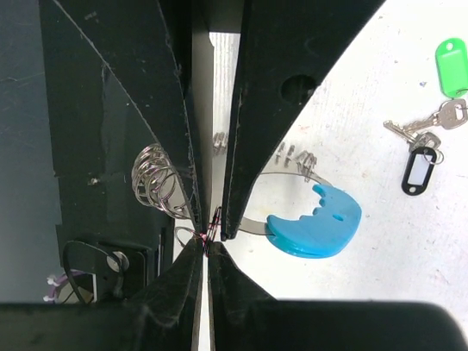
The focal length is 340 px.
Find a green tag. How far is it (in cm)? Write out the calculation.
Pixel: (452, 58)
Edge pixels: (448, 39), (458, 96)
Size in the image = sqrt((458 - 448)**2 + (96 - 39)**2) = 58 px
True size ~ 4.9 cm
Depth = focal length * true size / size in the image = 340 * 4.9 / 58 = 28.7 cm
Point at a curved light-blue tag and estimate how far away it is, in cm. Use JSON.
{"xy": [318, 236], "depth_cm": 16.7}
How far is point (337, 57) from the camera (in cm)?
6.6
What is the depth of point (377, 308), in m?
0.033
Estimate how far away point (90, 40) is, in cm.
6.9
